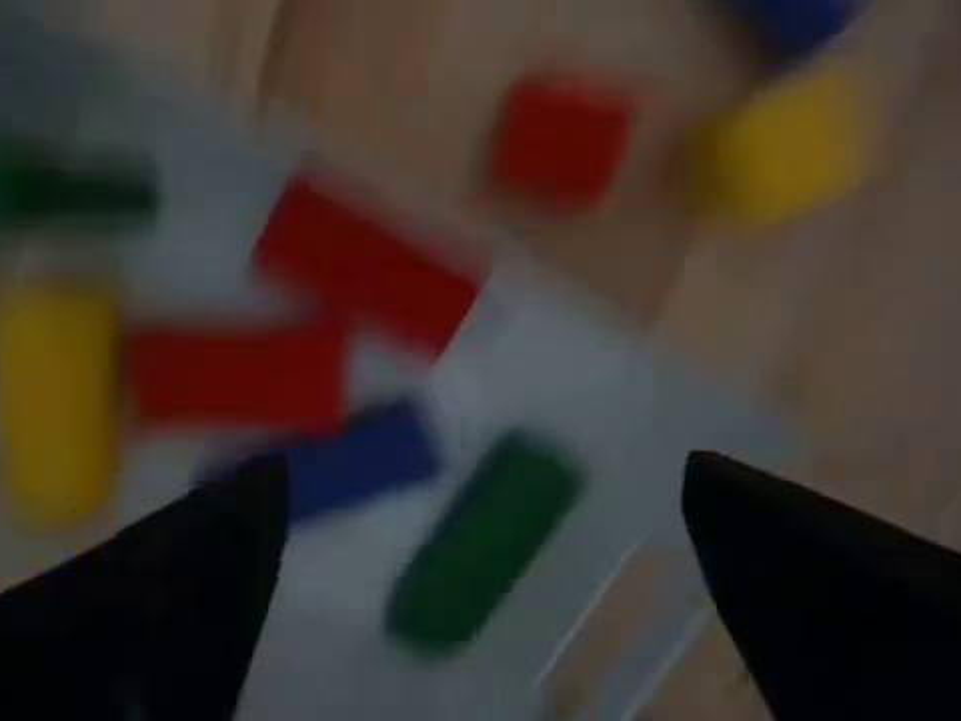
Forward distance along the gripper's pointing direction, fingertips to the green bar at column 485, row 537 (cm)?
Approximately 8.0 cm
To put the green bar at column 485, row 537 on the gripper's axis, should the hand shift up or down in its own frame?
Down
